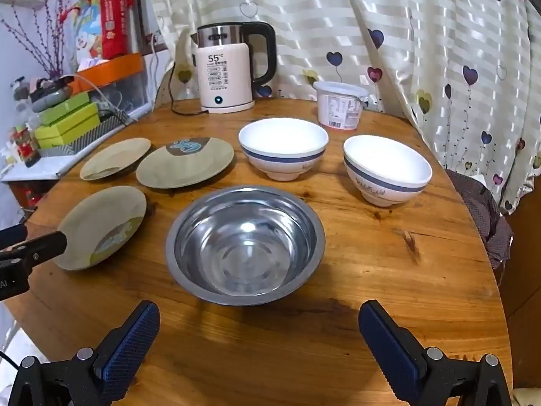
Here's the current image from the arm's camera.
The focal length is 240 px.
Of the two, the white electric kettle and the inner white bowl located at (x=280, y=137), which one is farther back?
=> the white electric kettle
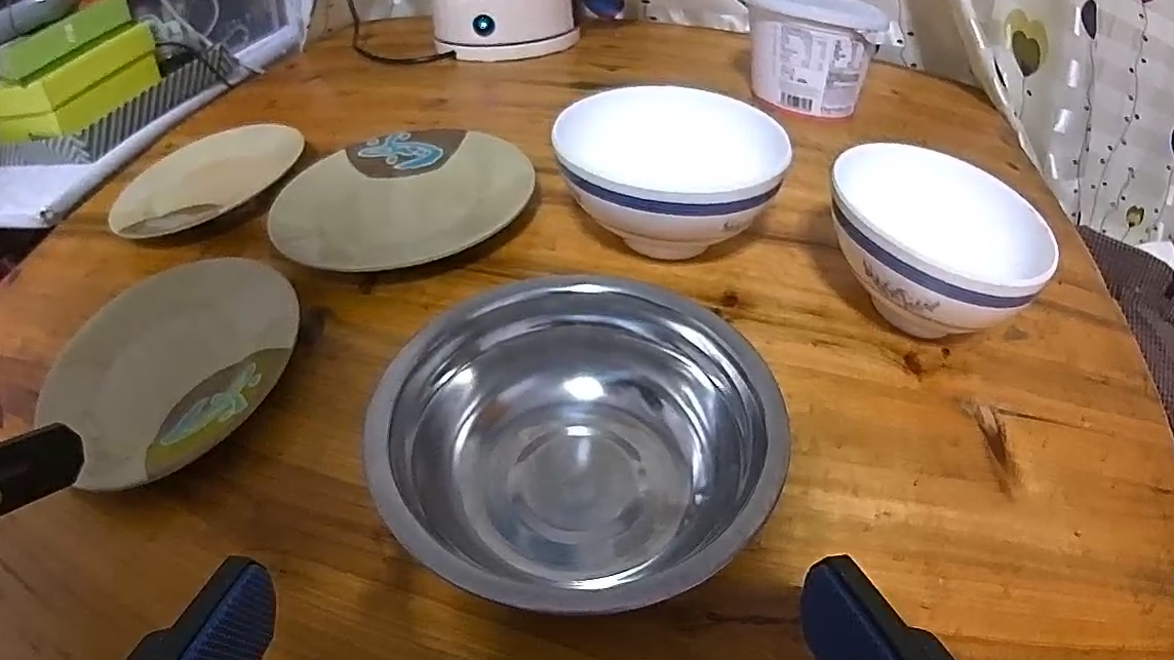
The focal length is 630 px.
Of the two, the inner white bowl located at (x=942, y=211) and the outer white bowl located at (x=959, y=277), which one is farther back?
=> the inner white bowl
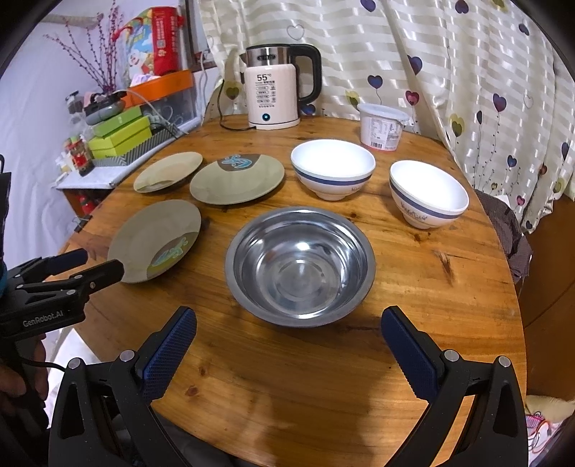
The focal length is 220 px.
Of the two, the outer white bowl located at (x=442, y=195) and the white electric kettle, which one is farther back?
=> the white electric kettle
